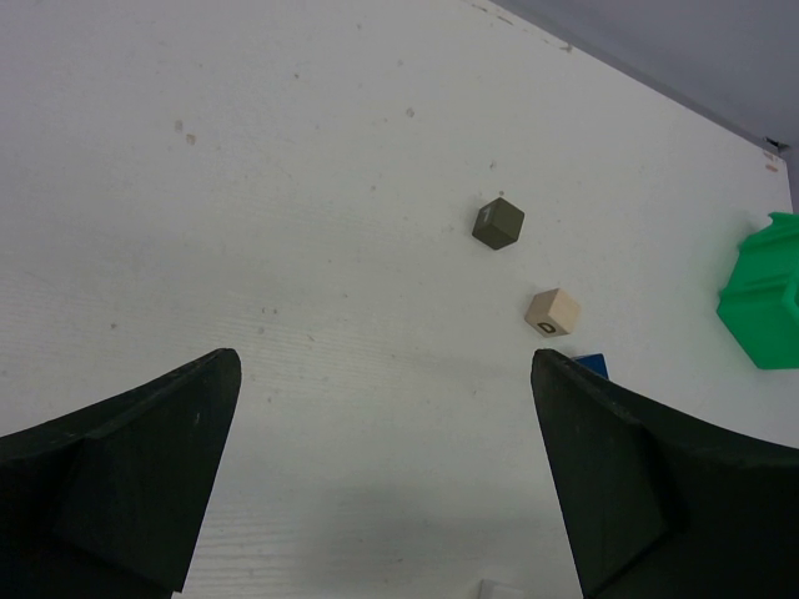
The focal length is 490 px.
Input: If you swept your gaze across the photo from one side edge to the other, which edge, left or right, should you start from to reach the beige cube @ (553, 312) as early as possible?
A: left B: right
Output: B
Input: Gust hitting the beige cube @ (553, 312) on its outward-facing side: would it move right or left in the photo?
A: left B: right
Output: A
